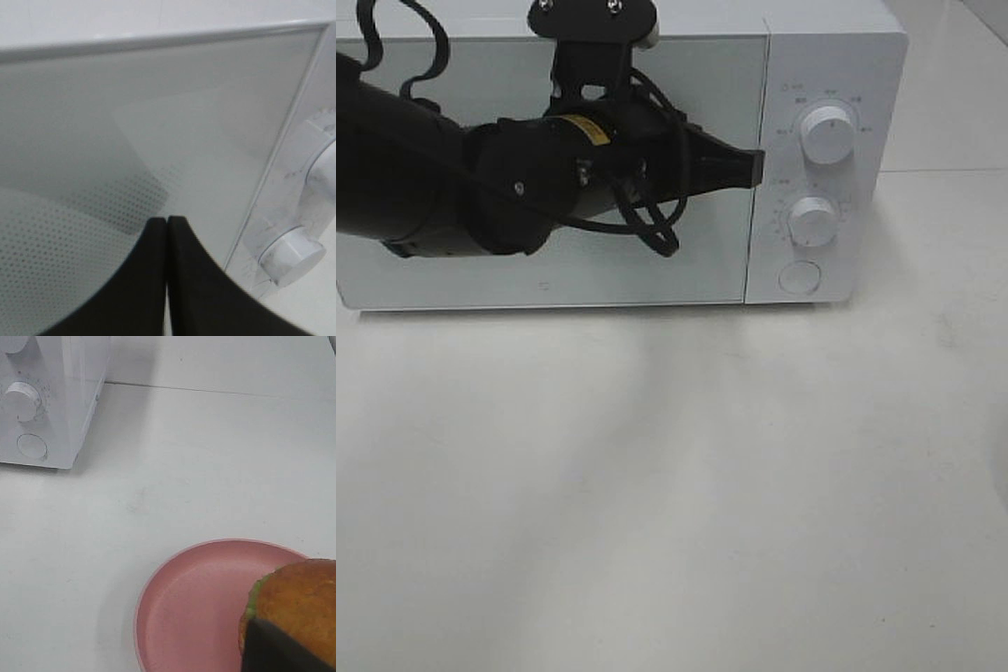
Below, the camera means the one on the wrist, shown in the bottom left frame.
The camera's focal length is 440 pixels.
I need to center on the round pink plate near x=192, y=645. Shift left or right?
Right, no doubt.
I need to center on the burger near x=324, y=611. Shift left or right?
Right, no doubt.
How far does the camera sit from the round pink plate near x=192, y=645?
Somewhere near 14.9 inches.
